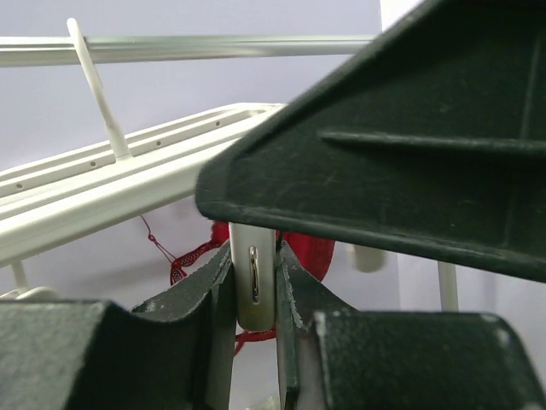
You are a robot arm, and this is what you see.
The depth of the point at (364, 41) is 0.370 meters.
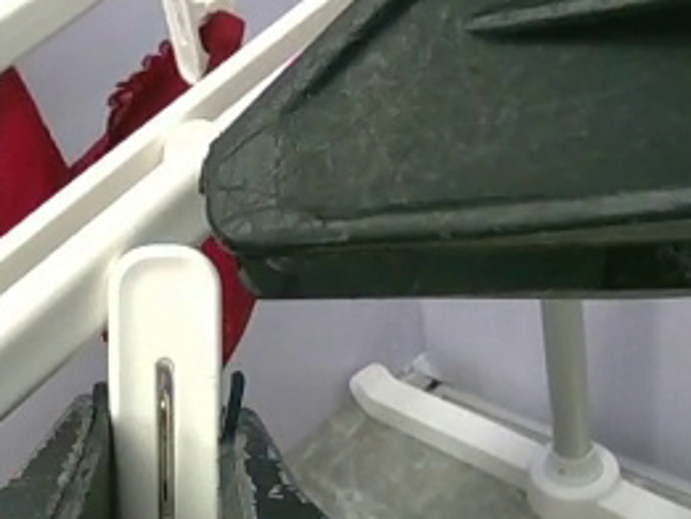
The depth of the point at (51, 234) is 0.145 meters.
